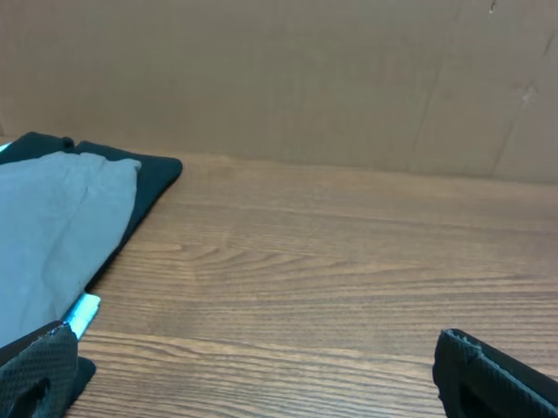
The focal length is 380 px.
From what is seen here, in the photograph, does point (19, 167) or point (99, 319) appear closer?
point (99, 319)

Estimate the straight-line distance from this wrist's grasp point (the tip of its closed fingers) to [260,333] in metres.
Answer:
0.225

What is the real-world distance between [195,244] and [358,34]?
1.179ft

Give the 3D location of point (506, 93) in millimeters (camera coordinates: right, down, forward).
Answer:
(334, -170, 571)

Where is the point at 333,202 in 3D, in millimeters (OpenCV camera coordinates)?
(72, -9, 516)

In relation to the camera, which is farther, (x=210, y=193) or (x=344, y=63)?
(x=344, y=63)

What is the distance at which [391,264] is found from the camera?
1.343 feet

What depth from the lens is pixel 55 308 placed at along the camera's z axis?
10.30 inches

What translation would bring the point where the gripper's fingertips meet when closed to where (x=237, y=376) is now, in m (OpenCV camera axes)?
(-0.024, 0.088, 0.176)

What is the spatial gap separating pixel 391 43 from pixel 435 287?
338 mm

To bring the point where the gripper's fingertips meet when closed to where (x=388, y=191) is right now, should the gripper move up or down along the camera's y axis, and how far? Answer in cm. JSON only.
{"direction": "up", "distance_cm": 6.1}

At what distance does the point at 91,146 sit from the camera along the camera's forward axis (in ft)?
1.727

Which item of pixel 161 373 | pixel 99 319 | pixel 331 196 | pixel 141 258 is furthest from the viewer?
pixel 331 196

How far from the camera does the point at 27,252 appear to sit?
28.6 cm

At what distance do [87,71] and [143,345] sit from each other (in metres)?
0.441

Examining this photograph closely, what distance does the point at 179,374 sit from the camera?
26.8 centimetres

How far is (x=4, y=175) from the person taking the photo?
378mm

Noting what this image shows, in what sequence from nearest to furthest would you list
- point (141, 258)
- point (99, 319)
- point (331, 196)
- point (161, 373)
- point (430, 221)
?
1. point (161, 373)
2. point (99, 319)
3. point (141, 258)
4. point (430, 221)
5. point (331, 196)

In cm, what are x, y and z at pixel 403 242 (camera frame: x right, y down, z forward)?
(14.6, 3.9, 45.0)

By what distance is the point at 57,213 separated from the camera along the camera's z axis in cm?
34.2

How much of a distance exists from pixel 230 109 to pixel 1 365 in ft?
1.778

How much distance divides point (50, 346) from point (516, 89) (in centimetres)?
66.2

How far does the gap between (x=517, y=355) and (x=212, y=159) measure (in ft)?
1.509

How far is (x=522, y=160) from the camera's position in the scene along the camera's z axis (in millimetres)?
631

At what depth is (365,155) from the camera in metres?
0.620

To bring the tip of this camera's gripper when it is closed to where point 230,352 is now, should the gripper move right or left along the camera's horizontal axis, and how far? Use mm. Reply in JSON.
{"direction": "left", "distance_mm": 31}

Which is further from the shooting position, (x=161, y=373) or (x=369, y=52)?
(x=369, y=52)
